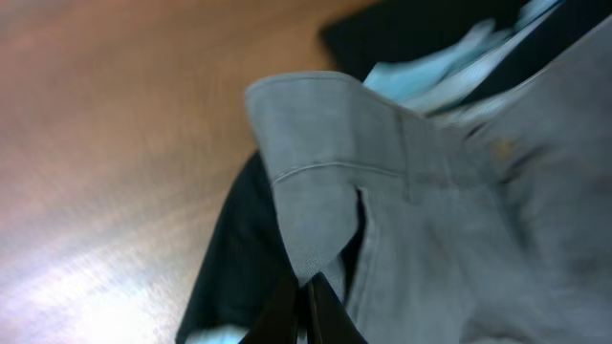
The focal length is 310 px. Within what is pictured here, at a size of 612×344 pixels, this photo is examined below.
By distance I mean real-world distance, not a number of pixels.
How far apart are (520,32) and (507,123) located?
0.244ft

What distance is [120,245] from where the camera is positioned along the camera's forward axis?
0.256m

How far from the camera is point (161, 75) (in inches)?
10.65

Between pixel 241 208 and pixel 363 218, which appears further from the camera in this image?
pixel 241 208

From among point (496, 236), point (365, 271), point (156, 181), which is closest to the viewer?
point (365, 271)

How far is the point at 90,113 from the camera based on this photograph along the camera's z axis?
0.888 feet

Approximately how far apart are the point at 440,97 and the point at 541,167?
0.093 m

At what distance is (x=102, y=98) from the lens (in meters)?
0.272

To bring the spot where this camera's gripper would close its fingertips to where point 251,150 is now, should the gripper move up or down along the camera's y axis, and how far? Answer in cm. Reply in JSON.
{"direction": "up", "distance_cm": 5.2}

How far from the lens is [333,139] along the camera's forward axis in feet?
0.731

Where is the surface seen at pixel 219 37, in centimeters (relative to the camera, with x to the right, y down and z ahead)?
(-7.3, -11.7, 27.1)

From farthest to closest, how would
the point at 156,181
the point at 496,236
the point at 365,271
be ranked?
the point at 156,181 → the point at 496,236 → the point at 365,271

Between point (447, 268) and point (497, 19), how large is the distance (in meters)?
0.203

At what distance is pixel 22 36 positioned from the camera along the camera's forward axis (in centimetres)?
28.3

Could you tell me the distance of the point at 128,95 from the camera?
0.887 ft

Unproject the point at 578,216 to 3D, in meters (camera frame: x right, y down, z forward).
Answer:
(0.204, 0.034, 0.228)

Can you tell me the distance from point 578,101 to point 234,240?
0.942 feet

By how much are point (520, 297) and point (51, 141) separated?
405mm

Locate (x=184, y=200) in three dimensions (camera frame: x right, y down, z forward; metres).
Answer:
(-0.099, 0.024, 0.257)

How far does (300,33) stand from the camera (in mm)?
267

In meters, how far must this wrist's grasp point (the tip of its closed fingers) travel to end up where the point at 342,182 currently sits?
0.132

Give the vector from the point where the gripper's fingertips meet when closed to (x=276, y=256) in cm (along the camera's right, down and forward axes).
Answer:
(-2.1, 3.3, 15.0)

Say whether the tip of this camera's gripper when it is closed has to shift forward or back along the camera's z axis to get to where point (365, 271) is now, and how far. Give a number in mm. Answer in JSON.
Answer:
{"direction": "forward", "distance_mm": 121}

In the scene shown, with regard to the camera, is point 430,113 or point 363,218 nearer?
point 363,218

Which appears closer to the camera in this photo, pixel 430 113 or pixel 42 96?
pixel 430 113

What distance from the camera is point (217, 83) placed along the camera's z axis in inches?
10.49

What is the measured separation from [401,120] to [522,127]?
96 mm
